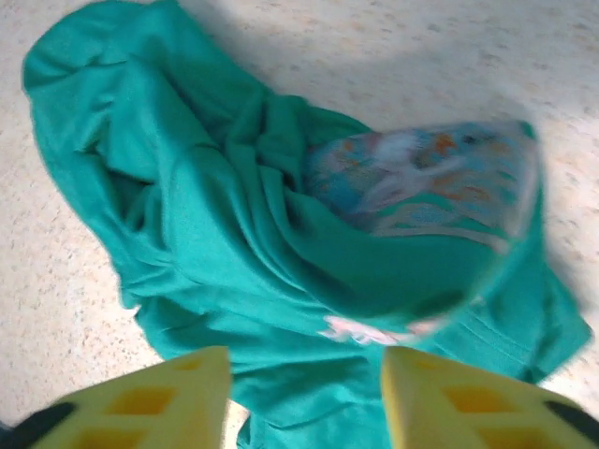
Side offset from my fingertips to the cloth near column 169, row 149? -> left by 56 millimeters
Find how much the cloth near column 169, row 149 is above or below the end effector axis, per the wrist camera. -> up by 35 millimeters
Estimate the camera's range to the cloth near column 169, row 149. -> 150 millimeters
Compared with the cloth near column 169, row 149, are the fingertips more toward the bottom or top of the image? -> bottom
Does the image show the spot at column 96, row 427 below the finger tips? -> yes
